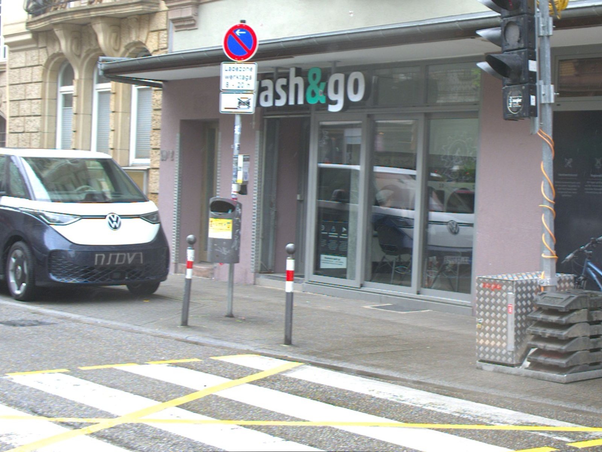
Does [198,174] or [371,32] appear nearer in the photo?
[371,32]

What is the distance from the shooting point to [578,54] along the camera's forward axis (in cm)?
1355

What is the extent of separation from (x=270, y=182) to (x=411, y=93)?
2327 millimetres

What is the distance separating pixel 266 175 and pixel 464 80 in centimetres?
304

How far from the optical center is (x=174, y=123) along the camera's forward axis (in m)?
20.2

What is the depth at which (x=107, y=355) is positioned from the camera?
11342mm

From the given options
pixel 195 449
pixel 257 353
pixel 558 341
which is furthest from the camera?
pixel 257 353

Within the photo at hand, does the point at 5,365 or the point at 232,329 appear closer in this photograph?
the point at 5,365

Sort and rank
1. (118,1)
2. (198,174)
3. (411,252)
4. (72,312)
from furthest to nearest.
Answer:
(118,1) → (198,174) → (411,252) → (72,312)

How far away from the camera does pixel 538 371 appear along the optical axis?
10.5m

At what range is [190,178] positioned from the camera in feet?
65.3

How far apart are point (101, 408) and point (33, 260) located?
7.10 metres

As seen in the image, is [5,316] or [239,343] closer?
[239,343]

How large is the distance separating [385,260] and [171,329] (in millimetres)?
6363

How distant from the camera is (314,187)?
730 inches

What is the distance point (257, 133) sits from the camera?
60.2 ft

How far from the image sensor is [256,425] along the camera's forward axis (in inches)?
332

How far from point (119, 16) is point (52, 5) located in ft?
7.90

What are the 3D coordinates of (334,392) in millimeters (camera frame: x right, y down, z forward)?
(252, 1254, 9807)

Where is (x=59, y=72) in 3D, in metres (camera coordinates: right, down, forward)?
(-4.53, -2.85, 24.09)

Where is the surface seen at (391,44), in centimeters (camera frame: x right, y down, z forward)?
(100, -199, 1425)

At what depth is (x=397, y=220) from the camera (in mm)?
16456

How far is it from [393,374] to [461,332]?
2883 mm
